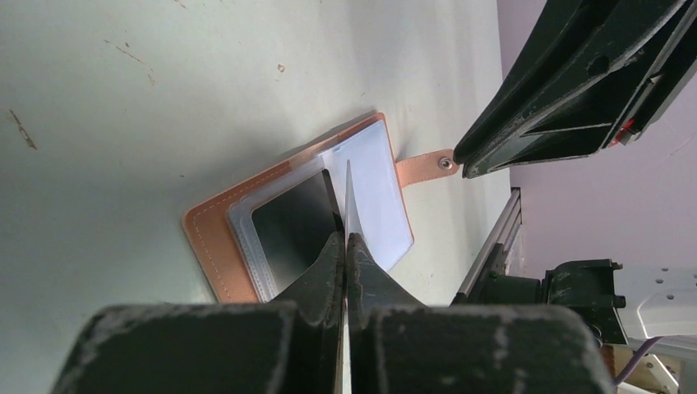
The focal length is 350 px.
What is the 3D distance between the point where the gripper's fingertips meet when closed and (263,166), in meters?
0.052

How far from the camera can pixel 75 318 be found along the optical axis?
0.338ft

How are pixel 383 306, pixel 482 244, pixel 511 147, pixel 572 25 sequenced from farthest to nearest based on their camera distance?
pixel 482 244
pixel 511 147
pixel 572 25
pixel 383 306

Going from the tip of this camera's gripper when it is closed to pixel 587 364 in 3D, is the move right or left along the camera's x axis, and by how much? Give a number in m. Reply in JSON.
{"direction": "right", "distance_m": 0.022}

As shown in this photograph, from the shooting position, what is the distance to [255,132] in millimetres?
158

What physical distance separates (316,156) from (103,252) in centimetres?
10.4

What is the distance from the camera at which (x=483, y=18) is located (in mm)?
482

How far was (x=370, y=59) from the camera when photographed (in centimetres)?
23.8

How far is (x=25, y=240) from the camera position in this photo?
3.70 inches

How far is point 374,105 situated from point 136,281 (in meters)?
0.180

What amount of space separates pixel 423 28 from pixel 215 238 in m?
0.269

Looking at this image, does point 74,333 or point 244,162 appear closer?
point 74,333

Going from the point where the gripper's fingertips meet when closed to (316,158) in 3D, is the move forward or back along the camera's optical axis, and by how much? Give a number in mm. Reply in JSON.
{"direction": "forward", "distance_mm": 30}

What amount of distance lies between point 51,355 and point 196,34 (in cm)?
11.6

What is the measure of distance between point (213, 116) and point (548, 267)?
2.521 feet

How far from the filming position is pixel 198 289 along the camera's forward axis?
0.443 ft

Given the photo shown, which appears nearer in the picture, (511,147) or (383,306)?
(383,306)

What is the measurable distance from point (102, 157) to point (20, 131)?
1.9 centimetres

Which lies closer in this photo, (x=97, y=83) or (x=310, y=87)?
(x=97, y=83)

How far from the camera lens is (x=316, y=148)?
0.188 meters

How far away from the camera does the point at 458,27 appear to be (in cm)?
39.3

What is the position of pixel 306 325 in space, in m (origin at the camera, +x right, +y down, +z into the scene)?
(-0.005, 0.015, 0.041)

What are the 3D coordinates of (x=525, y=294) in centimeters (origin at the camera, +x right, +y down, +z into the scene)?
(21.2, 11.6, 42.4)

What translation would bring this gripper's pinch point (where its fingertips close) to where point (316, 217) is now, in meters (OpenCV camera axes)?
(-0.015, -0.009, 0.025)

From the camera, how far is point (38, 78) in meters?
0.096

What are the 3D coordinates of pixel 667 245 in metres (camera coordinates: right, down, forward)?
(0.546, 0.080, 0.601)

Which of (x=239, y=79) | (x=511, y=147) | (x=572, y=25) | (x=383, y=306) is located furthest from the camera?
(x=511, y=147)
